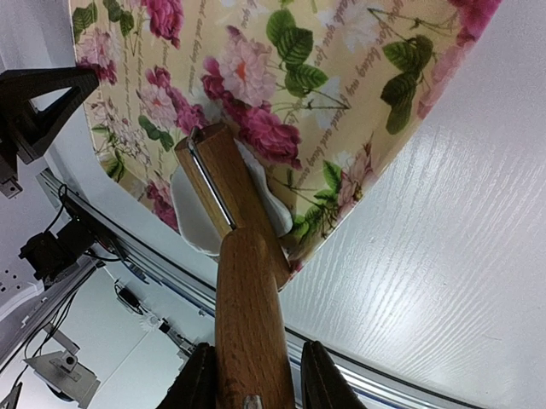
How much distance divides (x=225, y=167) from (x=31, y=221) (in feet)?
2.271

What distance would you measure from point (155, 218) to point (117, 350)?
1698 millimetres

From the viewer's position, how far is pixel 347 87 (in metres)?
0.094

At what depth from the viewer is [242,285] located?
0.320 ft

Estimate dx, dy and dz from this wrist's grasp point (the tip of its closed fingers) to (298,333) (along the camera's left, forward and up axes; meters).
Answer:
(-0.032, 0.204, -0.088)

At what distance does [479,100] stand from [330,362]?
0.094m

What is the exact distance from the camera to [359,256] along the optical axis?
0.158 m

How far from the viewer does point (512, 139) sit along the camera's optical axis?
0.242 feet

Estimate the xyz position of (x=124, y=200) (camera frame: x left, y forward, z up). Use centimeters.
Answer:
(16.2, 31.1, 0.5)

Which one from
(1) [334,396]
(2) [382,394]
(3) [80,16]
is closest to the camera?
(1) [334,396]

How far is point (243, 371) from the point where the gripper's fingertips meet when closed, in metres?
0.026

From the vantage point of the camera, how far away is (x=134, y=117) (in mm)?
178

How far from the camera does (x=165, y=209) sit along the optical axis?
0.773ft

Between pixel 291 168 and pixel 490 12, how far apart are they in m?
0.100

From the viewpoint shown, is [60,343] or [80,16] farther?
[60,343]

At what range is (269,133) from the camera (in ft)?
0.403

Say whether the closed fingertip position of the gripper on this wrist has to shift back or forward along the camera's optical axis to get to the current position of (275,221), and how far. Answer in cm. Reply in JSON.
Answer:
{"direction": "forward", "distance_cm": 5.1}

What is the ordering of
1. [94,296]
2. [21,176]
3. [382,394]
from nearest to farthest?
1. [382,394]
2. [21,176]
3. [94,296]

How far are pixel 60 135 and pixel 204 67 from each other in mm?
293

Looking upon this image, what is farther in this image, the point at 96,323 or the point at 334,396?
the point at 96,323

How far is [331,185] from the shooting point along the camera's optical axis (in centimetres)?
12.4

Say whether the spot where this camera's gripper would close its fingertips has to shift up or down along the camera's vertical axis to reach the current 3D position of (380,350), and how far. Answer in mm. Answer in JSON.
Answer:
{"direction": "down", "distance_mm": 79}

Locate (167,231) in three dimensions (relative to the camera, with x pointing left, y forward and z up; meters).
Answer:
(0.106, 0.301, -0.028)

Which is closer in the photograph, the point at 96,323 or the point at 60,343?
the point at 60,343

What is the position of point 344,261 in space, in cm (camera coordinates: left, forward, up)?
(-4.6, 16.8, -3.3)

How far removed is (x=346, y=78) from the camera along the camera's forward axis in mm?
92

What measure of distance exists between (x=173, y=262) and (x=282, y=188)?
27.2cm
